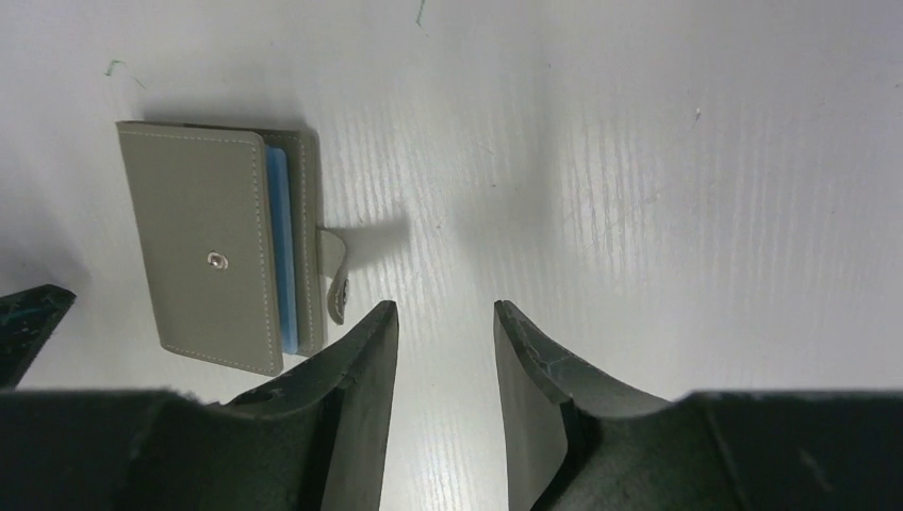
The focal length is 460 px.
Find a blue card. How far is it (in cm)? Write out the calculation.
Location: (278, 251)
Edges: (275, 147), (292, 353)
Apparent size = sqrt((292 - 275)**2 + (353 - 147)**2) = 207 px
Actual size ~ 9.2 cm
Depth = focal length * actual size / apparent size = 460 * 9.2 / 207 = 20.4 cm
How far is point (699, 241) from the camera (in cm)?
17.9
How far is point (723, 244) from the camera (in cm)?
17.8
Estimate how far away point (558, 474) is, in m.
0.06
